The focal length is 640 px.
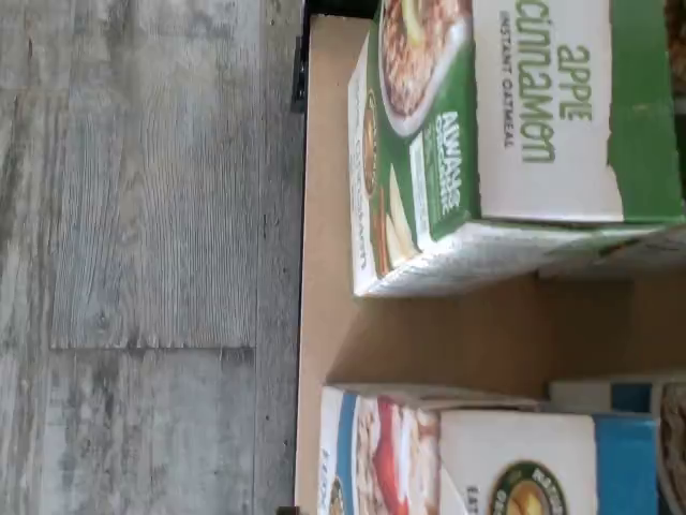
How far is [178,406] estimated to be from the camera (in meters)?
0.428

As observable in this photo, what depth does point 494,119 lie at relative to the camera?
7.07 inches

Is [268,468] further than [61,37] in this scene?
No

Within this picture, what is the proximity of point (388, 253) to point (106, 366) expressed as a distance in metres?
0.247

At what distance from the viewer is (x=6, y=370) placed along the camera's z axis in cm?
42.0

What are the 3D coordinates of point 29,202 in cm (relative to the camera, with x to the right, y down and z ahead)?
(-21.8, -4.5, 43.9)

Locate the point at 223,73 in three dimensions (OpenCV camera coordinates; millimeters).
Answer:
(-93, -141, 469)

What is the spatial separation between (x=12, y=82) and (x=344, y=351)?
0.996 feet

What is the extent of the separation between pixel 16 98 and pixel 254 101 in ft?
0.534

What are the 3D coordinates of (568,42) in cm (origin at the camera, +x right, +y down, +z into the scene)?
(6.2, -6.5, 18.7)

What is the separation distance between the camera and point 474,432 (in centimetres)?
16.6

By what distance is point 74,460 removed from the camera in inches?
16.32

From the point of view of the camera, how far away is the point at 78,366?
424 millimetres

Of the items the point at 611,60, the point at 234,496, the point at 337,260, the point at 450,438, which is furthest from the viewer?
the point at 234,496

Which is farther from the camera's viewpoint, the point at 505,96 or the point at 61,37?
the point at 61,37

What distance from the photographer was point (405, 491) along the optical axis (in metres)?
0.183

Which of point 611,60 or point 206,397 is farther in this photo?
point 206,397

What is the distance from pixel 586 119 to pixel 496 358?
0.214 meters

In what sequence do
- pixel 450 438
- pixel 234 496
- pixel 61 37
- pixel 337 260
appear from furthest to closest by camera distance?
pixel 61 37
pixel 234 496
pixel 337 260
pixel 450 438

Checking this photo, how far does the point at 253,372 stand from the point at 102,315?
0.107 metres

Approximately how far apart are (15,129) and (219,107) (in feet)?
0.453

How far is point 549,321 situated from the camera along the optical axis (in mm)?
384

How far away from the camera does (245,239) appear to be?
45.1cm
